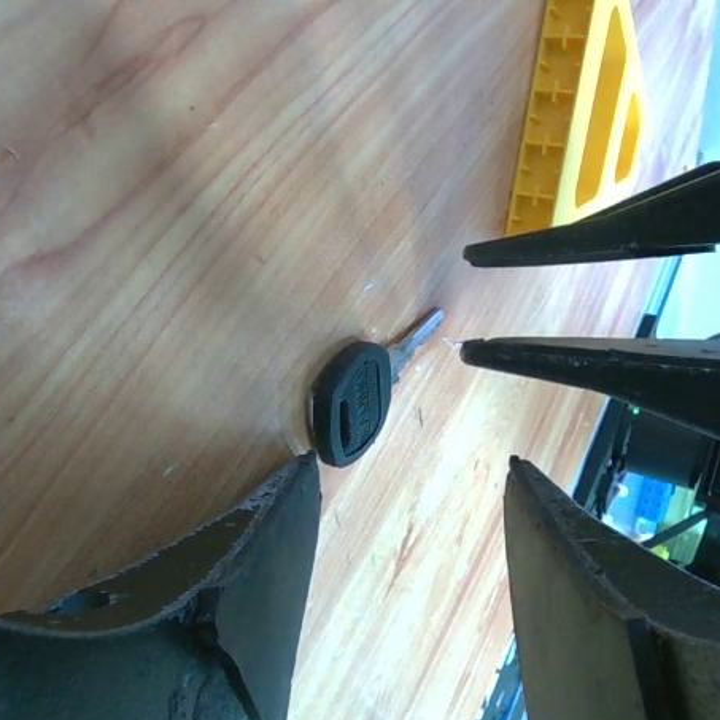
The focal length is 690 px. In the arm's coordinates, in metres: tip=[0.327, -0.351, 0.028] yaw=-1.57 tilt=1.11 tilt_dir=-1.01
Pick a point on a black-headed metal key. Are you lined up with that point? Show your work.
Black-headed metal key: at (352, 402)
Where the gripper would land if it went straight down: (343, 449)
Offset right in the picture ≈ 0.003 m
Offset up in the picture ≈ 0.011 m
Picture right, in the arm's axes = (cos(yaw), sin(yaw)) = (cos(-1.57), sin(-1.57)) = (0.001, -1.000)
Picture up, in the arm's axes = (-sin(yaw), cos(yaw)) = (1.000, 0.001)
Move = offset right * picture right + offset up * picture up = 0.003 * (0.001, -1.000) + 0.011 * (1.000, 0.001) = (0.011, -0.003) m
Target = tip + move = (0.327, -0.351) + (0.011, -0.003) = (0.338, -0.354) m
Distance to move = sqrt(0.011^2 + (-0.003)^2) = 0.011 m
Lined up (within 0.02 m)? 0.011 < 0.02, so yes
